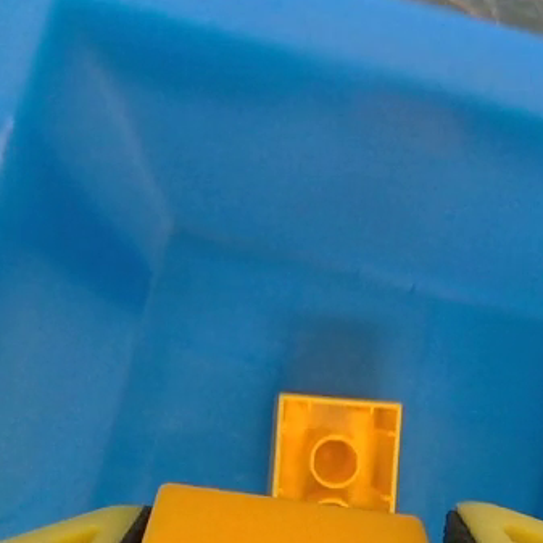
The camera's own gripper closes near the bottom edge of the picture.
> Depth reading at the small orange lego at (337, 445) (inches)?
Approximately 6 in.
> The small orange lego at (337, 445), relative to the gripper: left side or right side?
Right.
